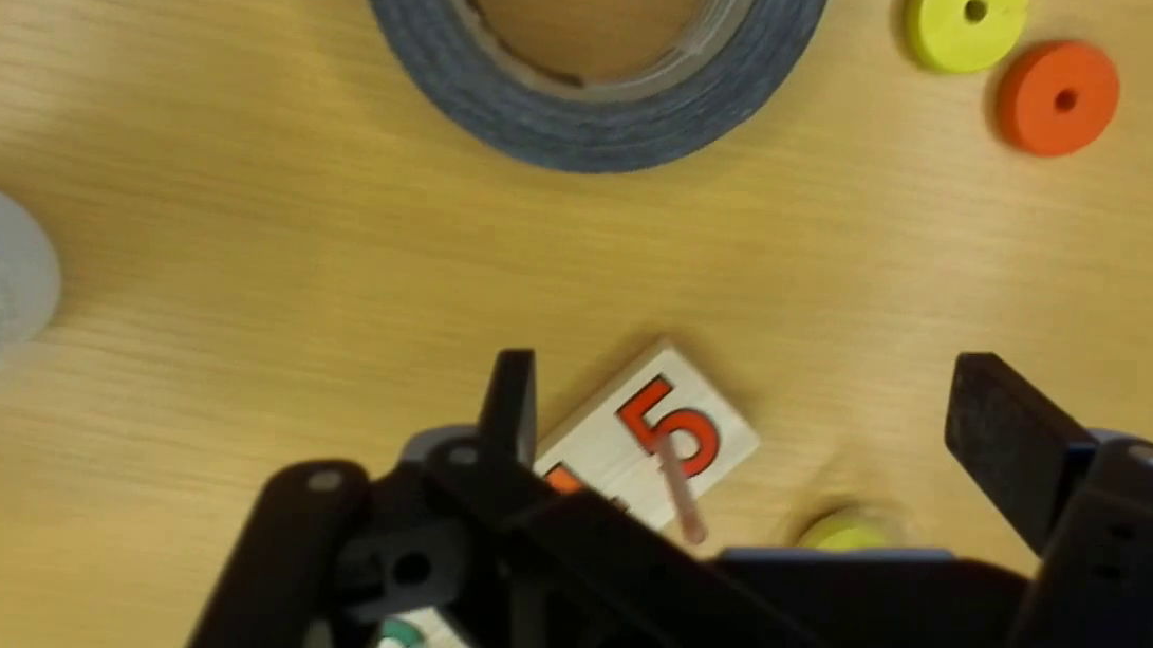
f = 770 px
Jaw opening for the orange disc?
Answer: 38 mm
what depth is the black tape roll at
Answer: 205 mm
